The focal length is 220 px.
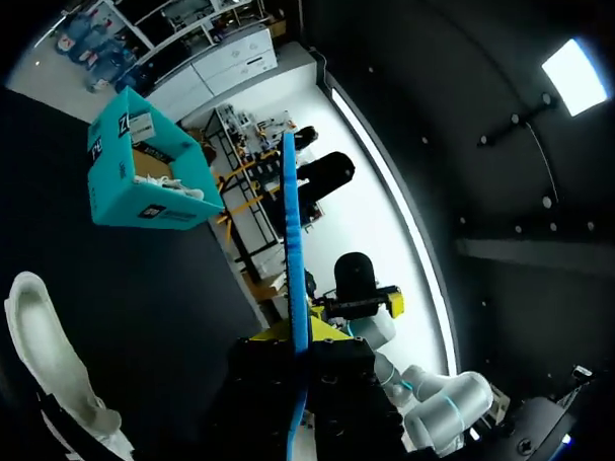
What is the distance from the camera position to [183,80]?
1.954 meters

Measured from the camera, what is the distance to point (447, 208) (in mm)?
2822

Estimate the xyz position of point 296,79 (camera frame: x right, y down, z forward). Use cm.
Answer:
(-17.3, -260.2, 301.9)

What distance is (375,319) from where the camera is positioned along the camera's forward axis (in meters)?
0.453

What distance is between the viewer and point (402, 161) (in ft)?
9.366

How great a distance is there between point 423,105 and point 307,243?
2678 millimetres

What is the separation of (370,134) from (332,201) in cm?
118.7

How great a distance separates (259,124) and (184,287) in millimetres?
3436

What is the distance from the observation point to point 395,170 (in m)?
2.856

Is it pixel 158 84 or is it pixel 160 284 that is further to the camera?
pixel 158 84

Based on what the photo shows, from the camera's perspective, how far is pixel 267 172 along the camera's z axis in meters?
2.788

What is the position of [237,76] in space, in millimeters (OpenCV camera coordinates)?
(-1015, -2300, 2452)

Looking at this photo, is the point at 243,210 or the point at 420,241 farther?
the point at 243,210

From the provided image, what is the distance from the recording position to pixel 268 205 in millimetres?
2722

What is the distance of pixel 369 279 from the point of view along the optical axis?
334 mm

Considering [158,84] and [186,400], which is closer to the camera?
[186,400]

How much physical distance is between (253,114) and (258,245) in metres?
2.292
